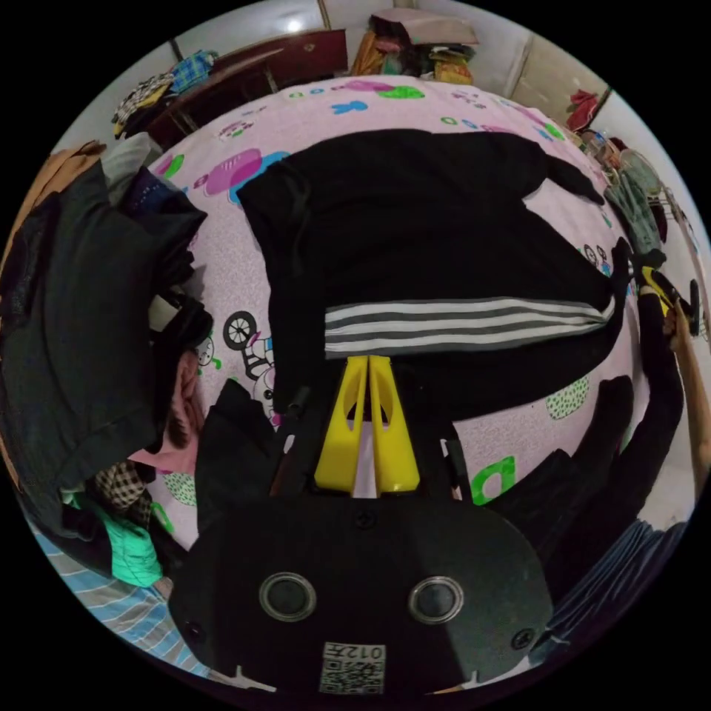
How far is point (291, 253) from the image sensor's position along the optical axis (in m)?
0.197

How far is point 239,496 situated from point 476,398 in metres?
0.272

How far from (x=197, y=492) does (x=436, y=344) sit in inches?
13.26

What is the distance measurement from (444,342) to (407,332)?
0.040 metres

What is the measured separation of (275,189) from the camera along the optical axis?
0.191 metres

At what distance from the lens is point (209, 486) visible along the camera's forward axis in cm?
17.2

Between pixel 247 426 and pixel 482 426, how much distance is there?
10.31 inches

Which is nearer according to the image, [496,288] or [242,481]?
[242,481]

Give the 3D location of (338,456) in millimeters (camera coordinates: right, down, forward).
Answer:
(-7, 34, 70)

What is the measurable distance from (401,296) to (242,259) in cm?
20.1

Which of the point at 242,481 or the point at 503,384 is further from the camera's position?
the point at 503,384

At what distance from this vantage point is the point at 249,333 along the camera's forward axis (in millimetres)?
220

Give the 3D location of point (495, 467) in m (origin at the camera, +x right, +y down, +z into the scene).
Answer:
(0.174, 0.134, 0.209)

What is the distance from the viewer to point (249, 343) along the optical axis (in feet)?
0.722

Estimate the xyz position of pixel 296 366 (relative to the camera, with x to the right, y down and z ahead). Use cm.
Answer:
(-6.2, 0.5, 20.5)

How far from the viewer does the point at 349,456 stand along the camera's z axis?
70mm

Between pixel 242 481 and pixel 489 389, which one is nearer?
pixel 242 481

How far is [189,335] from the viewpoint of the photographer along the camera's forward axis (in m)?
0.188

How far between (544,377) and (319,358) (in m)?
0.279

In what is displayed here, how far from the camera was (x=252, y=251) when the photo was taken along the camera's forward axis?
0.222 metres

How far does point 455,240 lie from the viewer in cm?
20.2
